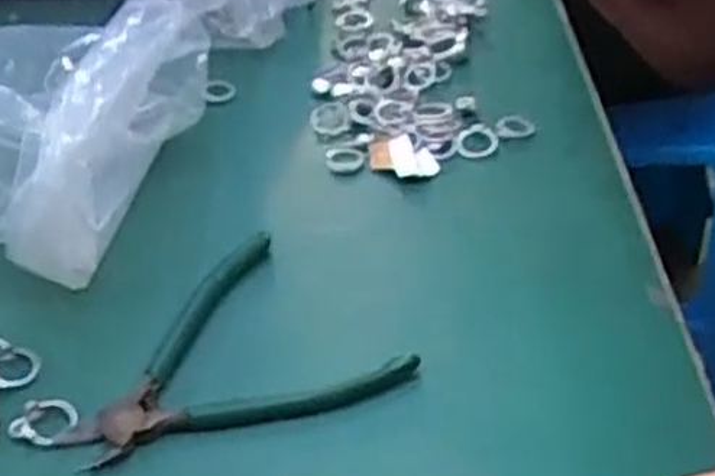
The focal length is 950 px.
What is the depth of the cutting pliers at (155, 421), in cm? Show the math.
Edges: (267, 232), (73, 445)
True size across the line of sight ≈ 13.2 cm
Size in the image = √((267 − 73)² + (445 − 232)²) = 288 px
Distance from the camera = focal length × true size ÷ size in the image = 950 × 13.2 ÷ 288 = 43.5 cm
